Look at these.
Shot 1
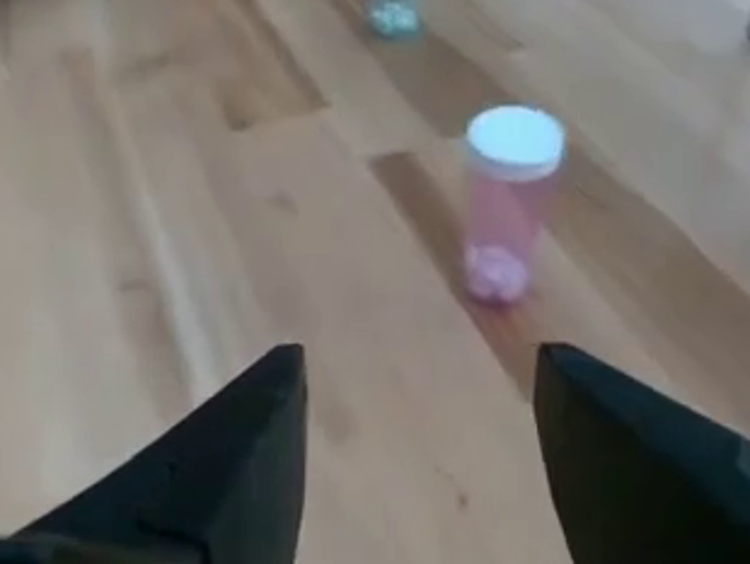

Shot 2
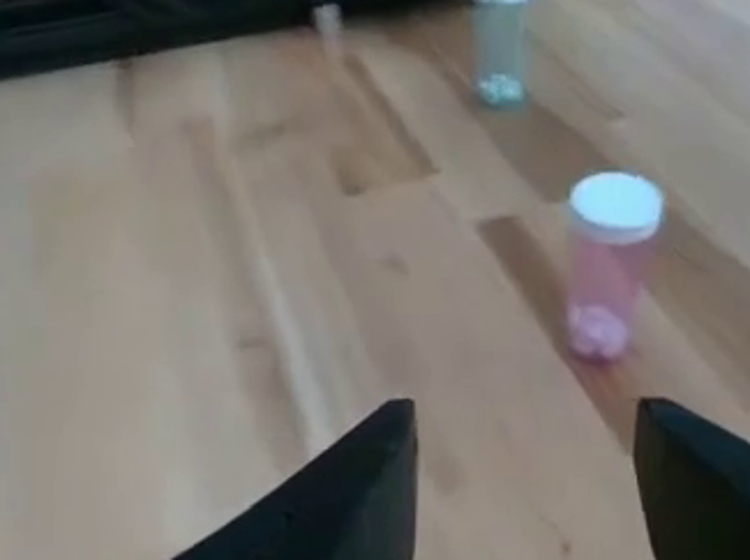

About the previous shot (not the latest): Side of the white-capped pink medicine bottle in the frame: right.
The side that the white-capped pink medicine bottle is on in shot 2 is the right.
